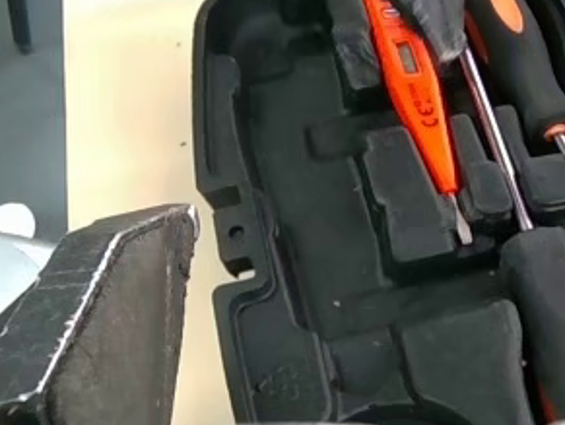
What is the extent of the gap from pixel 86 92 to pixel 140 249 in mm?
257

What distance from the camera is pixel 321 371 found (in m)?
0.22

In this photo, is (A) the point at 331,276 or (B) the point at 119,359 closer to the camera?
(B) the point at 119,359

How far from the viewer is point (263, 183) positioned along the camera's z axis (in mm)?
274

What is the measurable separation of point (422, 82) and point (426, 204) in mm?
52

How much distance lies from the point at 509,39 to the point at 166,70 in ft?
0.46

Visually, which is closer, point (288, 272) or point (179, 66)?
point (288, 272)

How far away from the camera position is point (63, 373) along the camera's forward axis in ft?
0.21

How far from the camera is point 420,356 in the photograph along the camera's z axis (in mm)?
215

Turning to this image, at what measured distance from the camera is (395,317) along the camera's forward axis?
0.778ft

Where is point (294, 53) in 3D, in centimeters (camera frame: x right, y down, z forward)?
(0.5, -6.3, 30.8)

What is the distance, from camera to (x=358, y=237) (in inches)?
10.13

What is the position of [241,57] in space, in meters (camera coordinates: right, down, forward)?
(-0.015, -0.060, 0.305)

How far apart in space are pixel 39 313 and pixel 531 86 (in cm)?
22.5

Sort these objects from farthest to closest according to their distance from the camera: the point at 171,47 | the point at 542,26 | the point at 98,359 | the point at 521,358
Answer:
the point at 171,47 > the point at 542,26 > the point at 521,358 > the point at 98,359

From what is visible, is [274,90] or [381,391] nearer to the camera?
[381,391]

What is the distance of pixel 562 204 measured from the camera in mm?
234

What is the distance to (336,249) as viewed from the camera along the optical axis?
0.841 feet

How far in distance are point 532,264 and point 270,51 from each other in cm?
14.2

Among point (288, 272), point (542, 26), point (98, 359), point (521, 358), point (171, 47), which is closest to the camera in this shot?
point (98, 359)

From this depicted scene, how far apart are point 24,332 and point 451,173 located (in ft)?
0.65

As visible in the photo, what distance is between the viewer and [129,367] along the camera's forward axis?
0.08 metres

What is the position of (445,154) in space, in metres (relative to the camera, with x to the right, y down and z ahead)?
(0.054, -0.019, 0.252)
